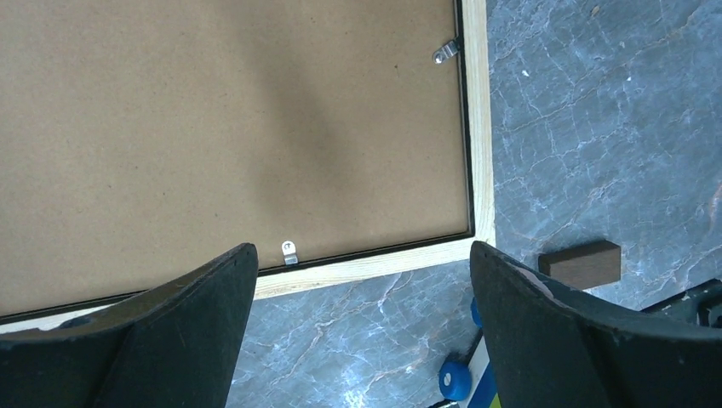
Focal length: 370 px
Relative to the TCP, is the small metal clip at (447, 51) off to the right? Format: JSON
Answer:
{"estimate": true}
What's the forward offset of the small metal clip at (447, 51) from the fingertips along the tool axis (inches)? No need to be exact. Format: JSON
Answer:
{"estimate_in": 5}
